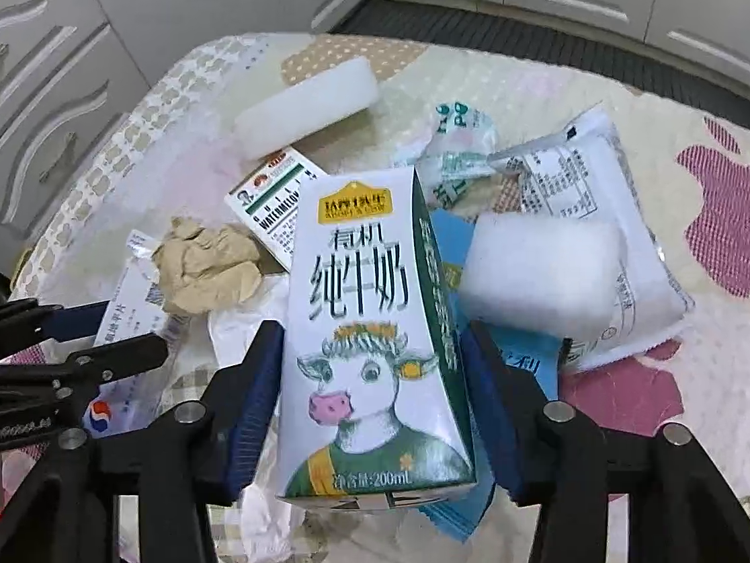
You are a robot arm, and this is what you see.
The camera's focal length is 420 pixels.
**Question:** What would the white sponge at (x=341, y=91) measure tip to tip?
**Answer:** approx. 3.4 inches

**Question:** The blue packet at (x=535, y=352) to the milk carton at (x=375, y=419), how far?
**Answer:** approx. 3.3 inches

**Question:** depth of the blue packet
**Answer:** approx. 5.7 inches

